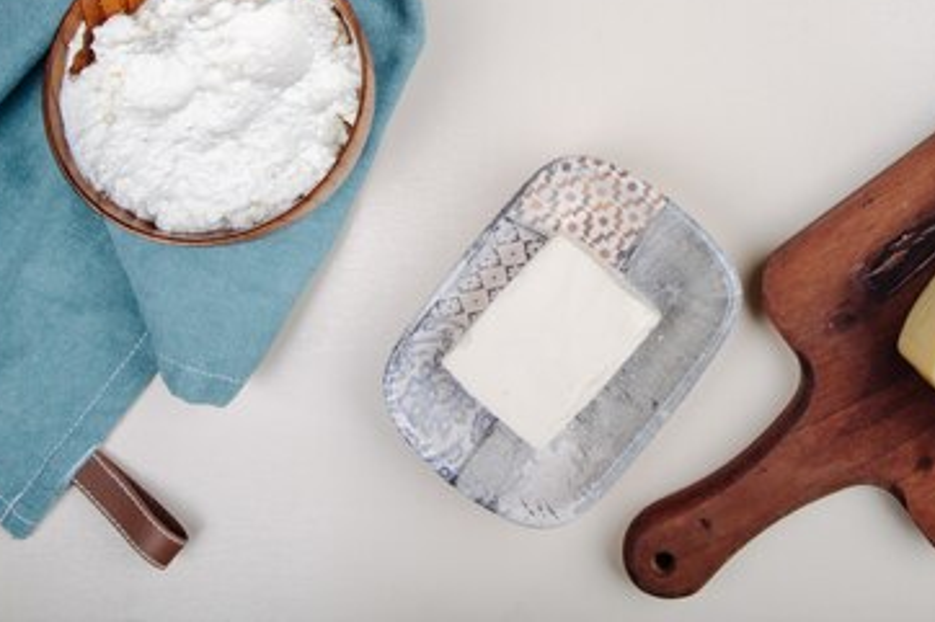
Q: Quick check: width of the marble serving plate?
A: 9.6 centimetres
